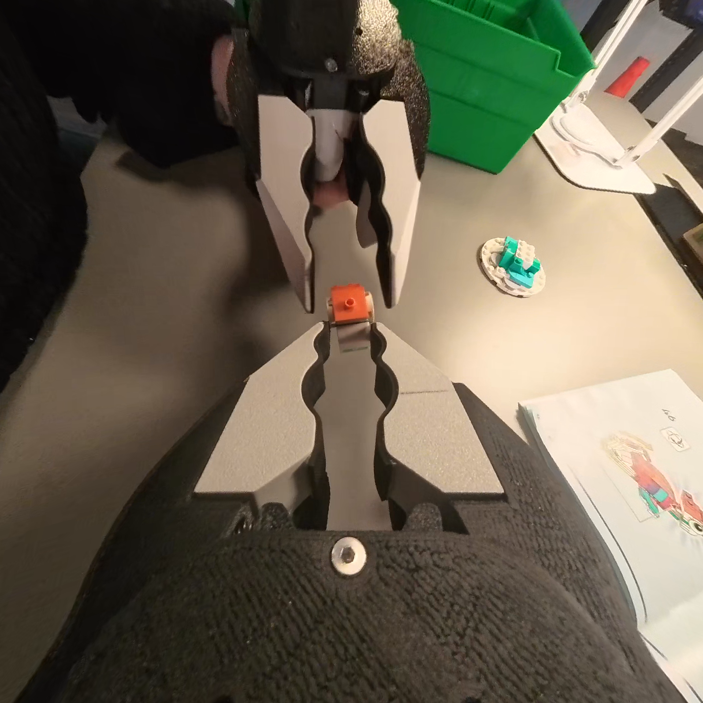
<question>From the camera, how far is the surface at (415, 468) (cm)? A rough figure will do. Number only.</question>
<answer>7</answer>
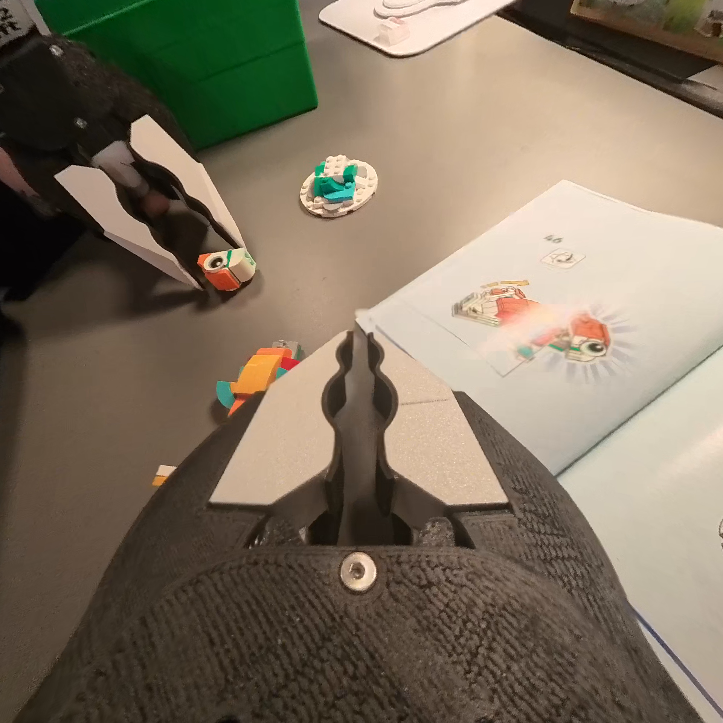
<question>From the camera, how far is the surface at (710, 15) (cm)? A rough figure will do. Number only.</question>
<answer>21</answer>
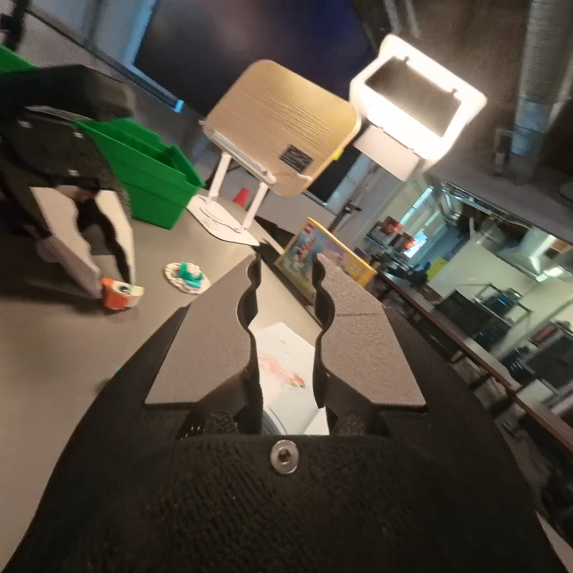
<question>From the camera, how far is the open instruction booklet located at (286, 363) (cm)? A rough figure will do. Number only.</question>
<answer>33</answer>
